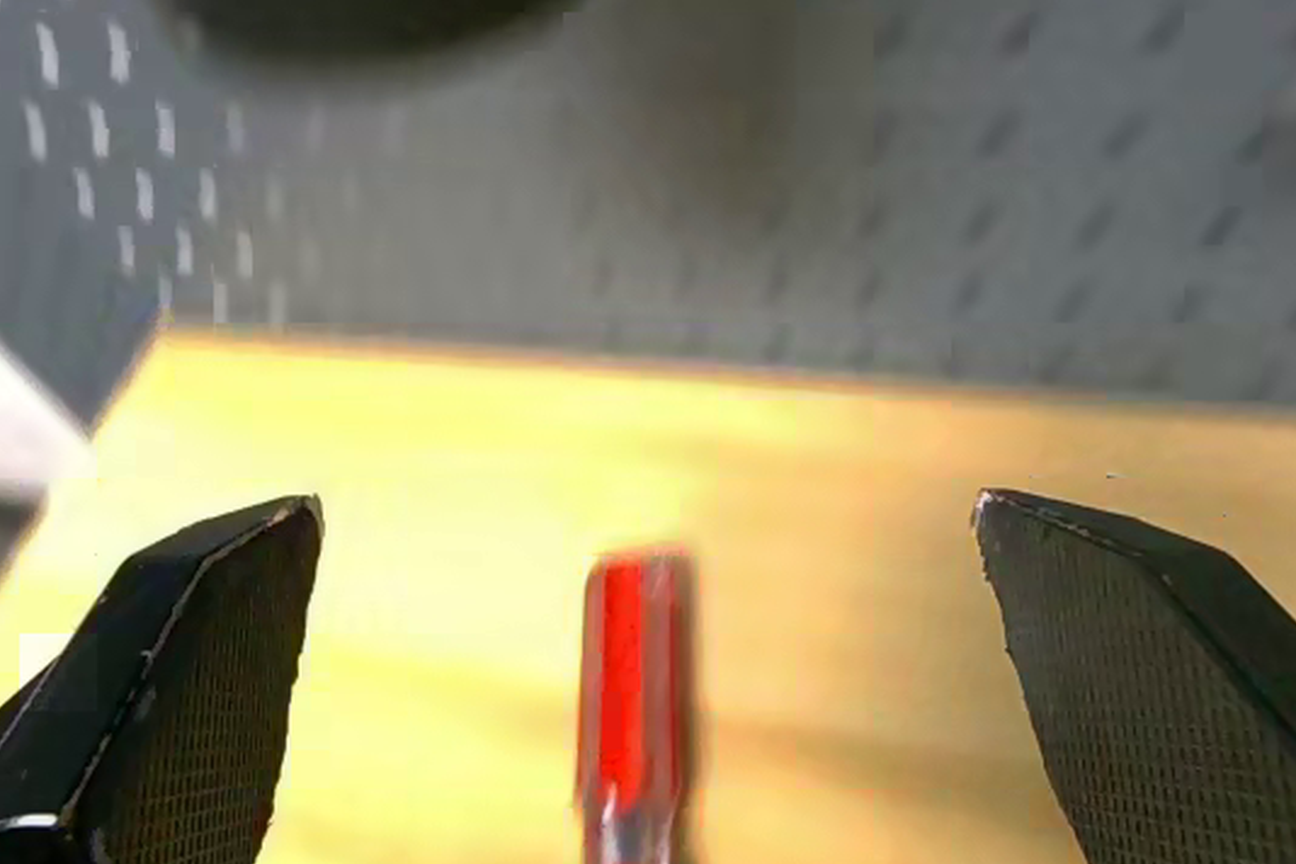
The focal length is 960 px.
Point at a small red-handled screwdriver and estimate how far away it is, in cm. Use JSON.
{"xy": [637, 675], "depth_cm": 21.8}
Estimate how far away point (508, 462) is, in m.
0.276
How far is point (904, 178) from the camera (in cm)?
23.7
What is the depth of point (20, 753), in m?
0.060
